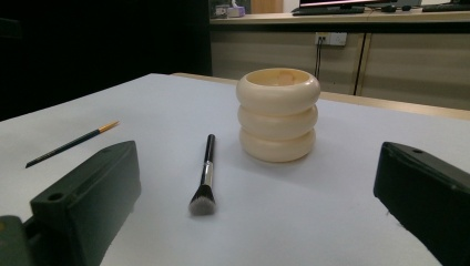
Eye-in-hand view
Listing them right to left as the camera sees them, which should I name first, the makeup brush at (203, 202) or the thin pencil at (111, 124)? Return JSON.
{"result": "the makeup brush"}
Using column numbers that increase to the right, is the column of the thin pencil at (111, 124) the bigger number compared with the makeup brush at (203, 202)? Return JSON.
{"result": "no"}
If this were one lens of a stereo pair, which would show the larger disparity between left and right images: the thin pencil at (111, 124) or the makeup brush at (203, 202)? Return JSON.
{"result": "the makeup brush"}
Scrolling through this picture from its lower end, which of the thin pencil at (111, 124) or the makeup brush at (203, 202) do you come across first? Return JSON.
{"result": "the makeup brush"}
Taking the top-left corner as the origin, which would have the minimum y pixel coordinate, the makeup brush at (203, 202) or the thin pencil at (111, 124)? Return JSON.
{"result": "the thin pencil"}
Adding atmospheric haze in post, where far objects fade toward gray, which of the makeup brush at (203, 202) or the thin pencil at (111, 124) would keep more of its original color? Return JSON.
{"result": "the makeup brush"}
